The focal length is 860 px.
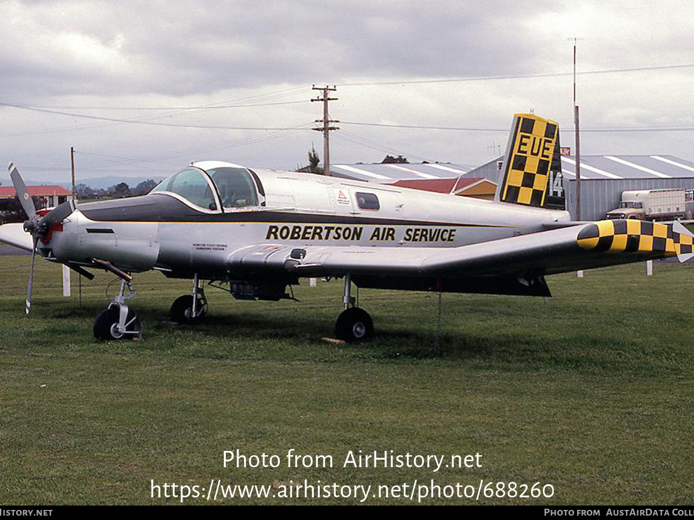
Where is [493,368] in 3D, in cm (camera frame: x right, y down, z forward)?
(190, 141, 1111)

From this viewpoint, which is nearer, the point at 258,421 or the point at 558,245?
the point at 258,421

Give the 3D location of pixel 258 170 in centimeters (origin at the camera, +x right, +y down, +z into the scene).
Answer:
(-148, -150, 1435)

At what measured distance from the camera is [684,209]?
7132 cm

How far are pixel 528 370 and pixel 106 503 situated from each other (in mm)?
6797

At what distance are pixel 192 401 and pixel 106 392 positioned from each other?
1.07 meters

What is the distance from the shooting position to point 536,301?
17788mm

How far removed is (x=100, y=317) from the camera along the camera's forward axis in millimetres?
12797

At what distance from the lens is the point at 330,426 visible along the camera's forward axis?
736 centimetres

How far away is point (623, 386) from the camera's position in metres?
9.69

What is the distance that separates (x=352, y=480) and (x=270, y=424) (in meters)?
1.73

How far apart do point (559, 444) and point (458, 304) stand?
1091 centimetres

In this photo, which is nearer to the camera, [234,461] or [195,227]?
[234,461]

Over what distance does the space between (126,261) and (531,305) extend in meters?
8.17

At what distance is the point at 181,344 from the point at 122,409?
4.70 m

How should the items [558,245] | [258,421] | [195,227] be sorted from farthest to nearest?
[195,227], [558,245], [258,421]

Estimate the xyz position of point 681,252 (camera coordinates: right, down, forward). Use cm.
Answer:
(413, -9, 1052)

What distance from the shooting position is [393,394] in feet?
29.4

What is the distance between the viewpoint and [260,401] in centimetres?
847

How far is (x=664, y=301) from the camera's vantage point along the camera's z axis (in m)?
17.6

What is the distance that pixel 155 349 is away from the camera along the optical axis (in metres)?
12.2

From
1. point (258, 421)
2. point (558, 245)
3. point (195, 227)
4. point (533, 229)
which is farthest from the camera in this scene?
point (533, 229)

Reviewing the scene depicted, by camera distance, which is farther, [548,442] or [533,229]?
[533,229]
